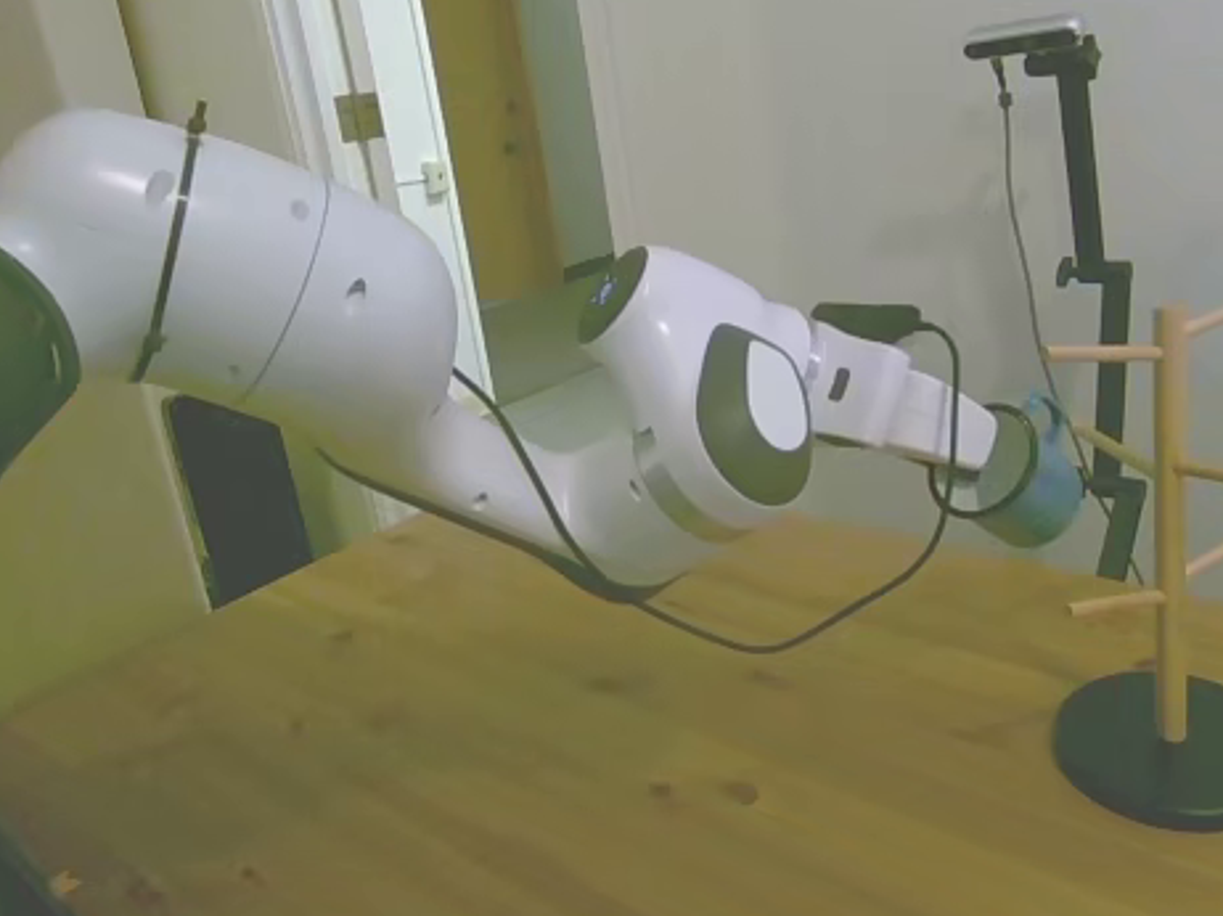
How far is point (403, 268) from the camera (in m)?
0.500
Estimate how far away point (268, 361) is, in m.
0.451
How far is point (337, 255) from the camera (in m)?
0.468
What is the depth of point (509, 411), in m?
0.644
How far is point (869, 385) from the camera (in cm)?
62.8
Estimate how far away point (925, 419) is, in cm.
63.1
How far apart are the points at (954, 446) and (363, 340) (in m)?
0.360
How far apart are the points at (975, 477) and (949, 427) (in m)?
0.164
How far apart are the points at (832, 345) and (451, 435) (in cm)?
24.2
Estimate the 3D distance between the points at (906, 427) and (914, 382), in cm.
2.9
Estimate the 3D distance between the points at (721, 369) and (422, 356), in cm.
17.2
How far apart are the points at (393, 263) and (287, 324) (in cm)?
6.3
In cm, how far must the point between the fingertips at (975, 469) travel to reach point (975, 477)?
1.2
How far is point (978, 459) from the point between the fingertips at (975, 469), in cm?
15.2
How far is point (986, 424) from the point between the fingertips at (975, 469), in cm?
15.3
